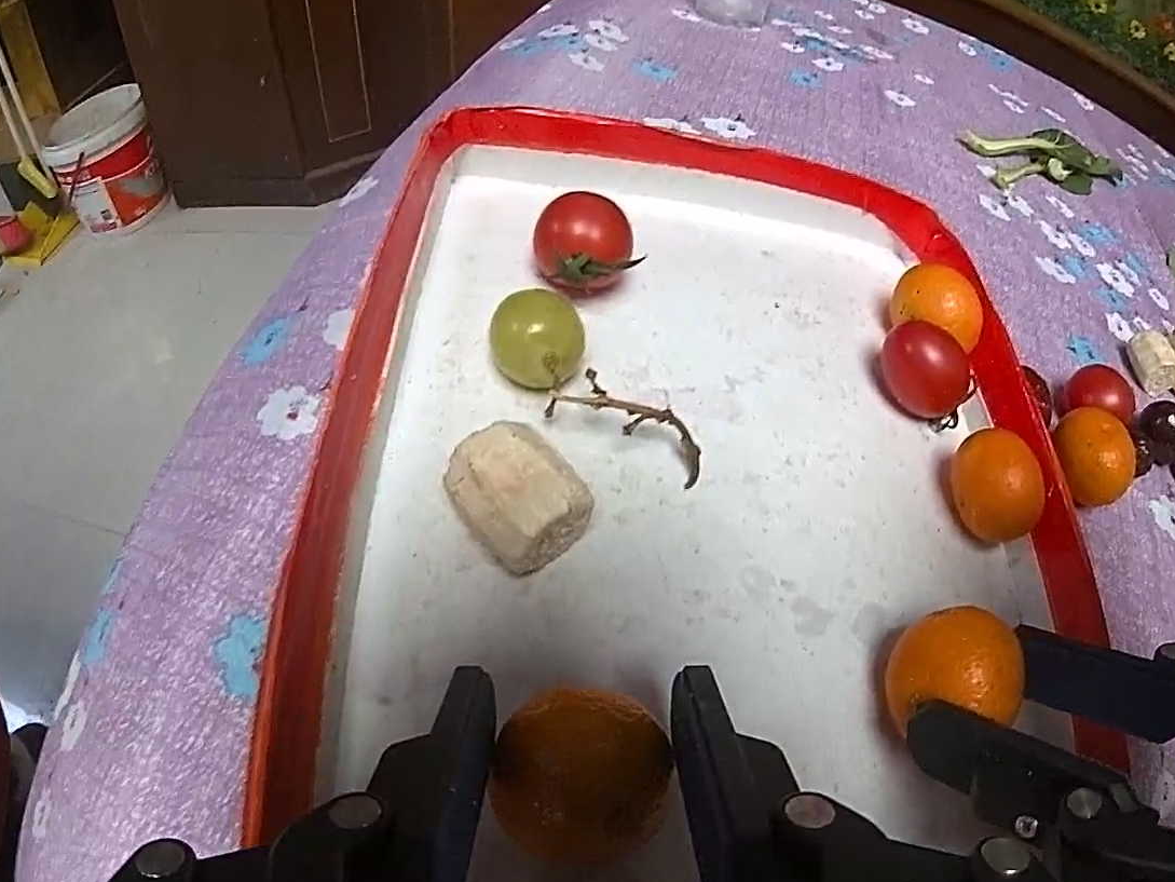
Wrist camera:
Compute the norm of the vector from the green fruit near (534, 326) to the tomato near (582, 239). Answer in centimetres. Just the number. 3.7
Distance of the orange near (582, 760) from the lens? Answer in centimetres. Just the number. 10.9
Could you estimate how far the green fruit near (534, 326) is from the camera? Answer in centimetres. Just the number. 16.8
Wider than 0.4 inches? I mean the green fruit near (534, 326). Yes
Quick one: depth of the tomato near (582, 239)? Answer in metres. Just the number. 0.183
